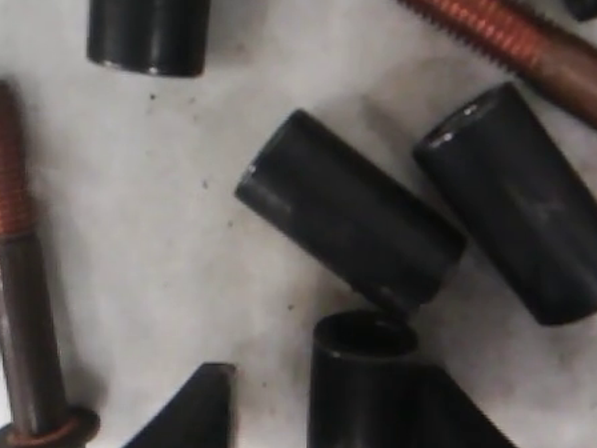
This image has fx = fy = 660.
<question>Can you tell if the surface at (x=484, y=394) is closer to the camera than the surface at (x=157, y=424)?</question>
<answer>No.</answer>
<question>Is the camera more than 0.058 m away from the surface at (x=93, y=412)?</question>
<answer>Yes.</answer>
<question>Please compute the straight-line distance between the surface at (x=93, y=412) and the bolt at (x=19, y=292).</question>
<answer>0.030 m.</answer>
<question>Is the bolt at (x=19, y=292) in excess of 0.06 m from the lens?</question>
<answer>Yes.</answer>
